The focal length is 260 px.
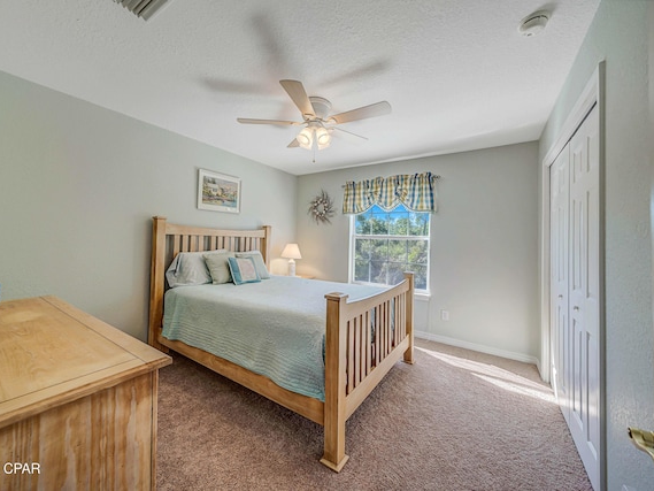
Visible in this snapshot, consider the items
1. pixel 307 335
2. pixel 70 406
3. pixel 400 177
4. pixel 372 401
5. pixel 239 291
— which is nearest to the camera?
pixel 70 406

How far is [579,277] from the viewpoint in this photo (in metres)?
1.58

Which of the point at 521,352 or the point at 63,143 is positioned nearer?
the point at 63,143

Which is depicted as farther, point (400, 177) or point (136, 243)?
point (400, 177)

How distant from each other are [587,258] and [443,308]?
6.83ft

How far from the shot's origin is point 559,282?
2.07m

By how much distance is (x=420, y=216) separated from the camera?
362 cm

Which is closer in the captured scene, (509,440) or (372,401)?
(509,440)

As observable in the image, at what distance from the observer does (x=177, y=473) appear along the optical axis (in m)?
1.40

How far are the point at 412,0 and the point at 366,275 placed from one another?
3.26m

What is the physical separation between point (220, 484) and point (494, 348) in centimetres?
303

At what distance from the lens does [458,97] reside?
82.1 inches

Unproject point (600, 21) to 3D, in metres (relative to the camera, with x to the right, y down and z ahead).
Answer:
(1.30, -1.07, 1.25)

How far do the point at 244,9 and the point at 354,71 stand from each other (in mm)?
764

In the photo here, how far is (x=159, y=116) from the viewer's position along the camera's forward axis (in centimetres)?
252

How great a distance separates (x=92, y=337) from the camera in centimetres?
101

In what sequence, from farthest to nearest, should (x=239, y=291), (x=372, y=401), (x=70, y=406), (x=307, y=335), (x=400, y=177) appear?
(x=400, y=177), (x=239, y=291), (x=372, y=401), (x=307, y=335), (x=70, y=406)

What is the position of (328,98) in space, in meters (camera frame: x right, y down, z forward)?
(0.01, -1.19, 2.12)

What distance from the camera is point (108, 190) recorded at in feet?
7.96

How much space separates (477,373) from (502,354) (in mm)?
659

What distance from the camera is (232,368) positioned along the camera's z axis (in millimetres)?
1944

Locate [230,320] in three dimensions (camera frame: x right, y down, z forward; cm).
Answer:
(-75, 58, 201)

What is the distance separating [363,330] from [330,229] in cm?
265
